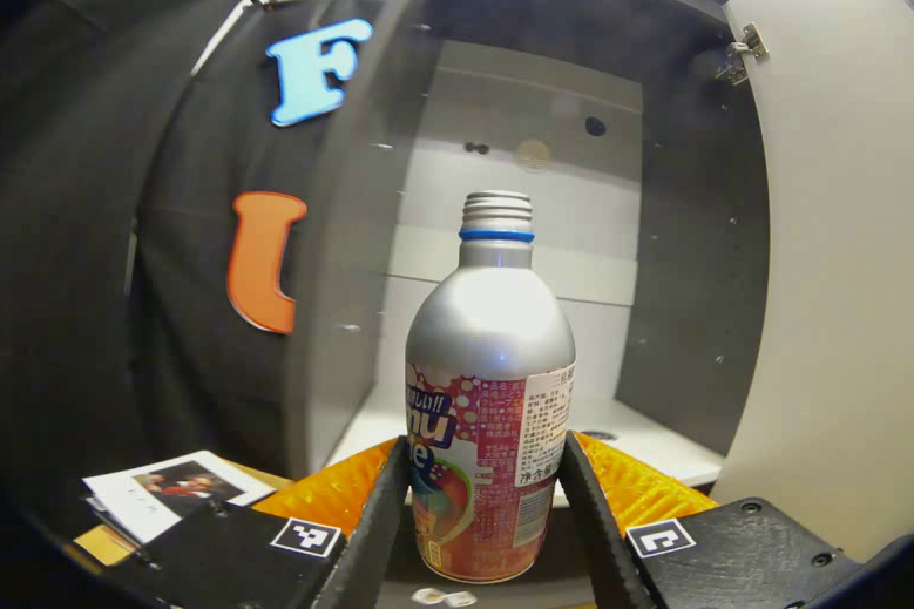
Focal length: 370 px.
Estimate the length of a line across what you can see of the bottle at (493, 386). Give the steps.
Actual size ~ 5.1 cm
Edges: (406, 383), (570, 390)
Size in pixels = sqrt((570 - 406)**2 + (390 - 383)**2) = 164 px
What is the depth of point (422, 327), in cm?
11.2
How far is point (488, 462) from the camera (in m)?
0.101
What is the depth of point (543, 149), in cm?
54.0
